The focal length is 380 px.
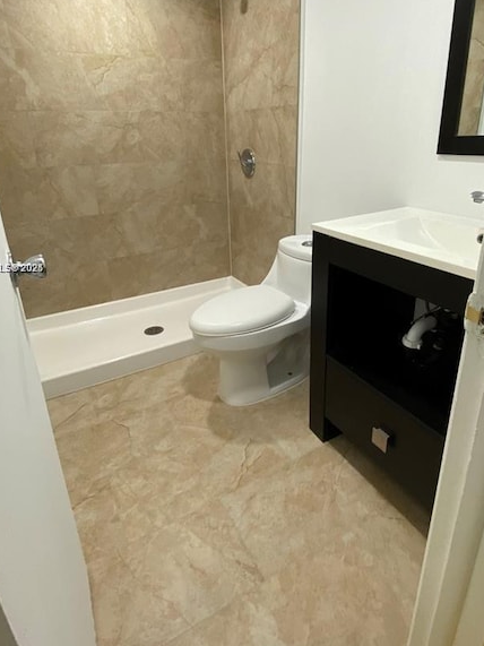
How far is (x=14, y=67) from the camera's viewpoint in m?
1.87

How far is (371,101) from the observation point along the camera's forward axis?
1.44 m

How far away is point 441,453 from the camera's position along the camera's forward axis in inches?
43.0

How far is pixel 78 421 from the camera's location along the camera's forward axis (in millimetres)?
1814

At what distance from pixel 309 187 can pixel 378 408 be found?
1149 mm

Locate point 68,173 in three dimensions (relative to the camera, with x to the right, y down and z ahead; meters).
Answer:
(-1.01, -0.88, 2.17)

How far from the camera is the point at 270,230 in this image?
2294 mm

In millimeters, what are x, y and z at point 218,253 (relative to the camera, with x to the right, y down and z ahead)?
(-169, -533, 2803)

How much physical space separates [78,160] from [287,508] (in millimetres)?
2067

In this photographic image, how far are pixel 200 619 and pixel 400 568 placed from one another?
0.57 meters

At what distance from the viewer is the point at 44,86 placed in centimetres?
195

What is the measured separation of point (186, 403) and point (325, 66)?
1679 mm

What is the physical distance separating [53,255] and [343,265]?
1.85 metres

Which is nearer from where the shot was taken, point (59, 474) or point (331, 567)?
point (59, 474)

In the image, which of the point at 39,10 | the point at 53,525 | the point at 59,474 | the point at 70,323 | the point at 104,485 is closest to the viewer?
the point at 53,525

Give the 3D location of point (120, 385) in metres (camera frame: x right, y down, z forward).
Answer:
(-0.61, 0.29, 2.04)

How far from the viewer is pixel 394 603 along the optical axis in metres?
1.14

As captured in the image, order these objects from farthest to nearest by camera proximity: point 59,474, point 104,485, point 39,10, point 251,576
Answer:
point 39,10
point 104,485
point 251,576
point 59,474

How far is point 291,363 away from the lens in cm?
198

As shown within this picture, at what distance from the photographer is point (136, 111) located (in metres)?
2.17

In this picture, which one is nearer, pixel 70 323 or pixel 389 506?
pixel 389 506

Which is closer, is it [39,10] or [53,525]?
[53,525]

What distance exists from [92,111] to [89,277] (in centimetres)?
100
